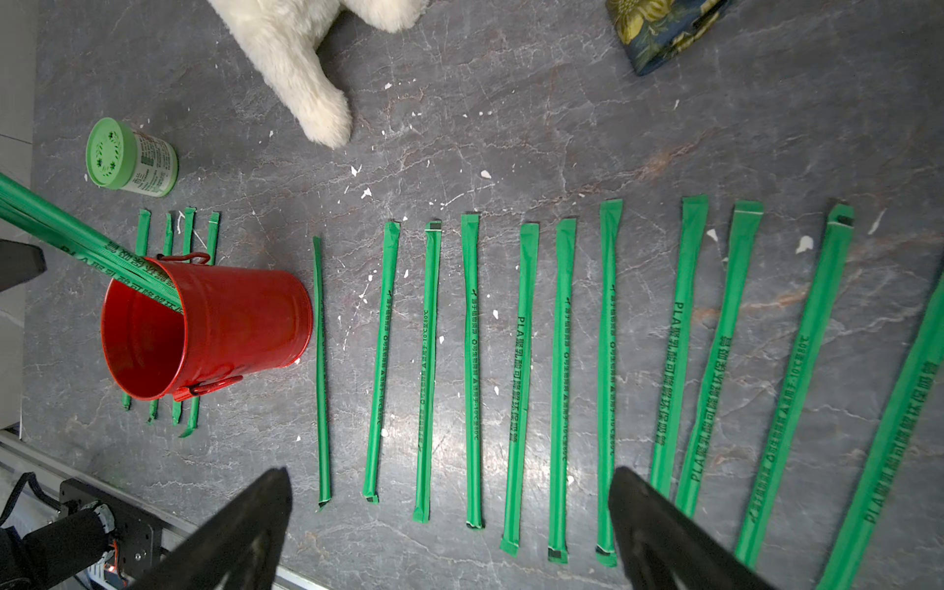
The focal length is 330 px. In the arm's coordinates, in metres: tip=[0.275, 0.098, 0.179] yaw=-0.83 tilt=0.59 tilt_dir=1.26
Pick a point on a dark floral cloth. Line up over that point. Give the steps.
Dark floral cloth: at (657, 25)
Going straight down, the gripper lands at: (526, 375)
Error right in the image ≈ 0.087 m
Error up in the image ≈ 0.216 m
Image right, in the arm's axes = (cos(yaw), sin(yaw)) = (cos(-0.83), sin(-0.83)) = (0.675, -0.738)
Image up, in the arm's axes = (-sin(yaw), cos(yaw)) = (0.738, 0.675)
Move = error right × image right + error up × image up = 0.087 × (0.675, -0.738) + 0.216 × (0.738, 0.675) = (0.218, 0.082) m
Goal = tip + move = (0.275, 0.098) + (0.218, 0.082) = (0.493, 0.180) m
Distance to move = √(0.218² + 0.082²) = 0.233 m
Lined up before the move (within 0.02 m)? 0.233 ≥ 0.02, so no
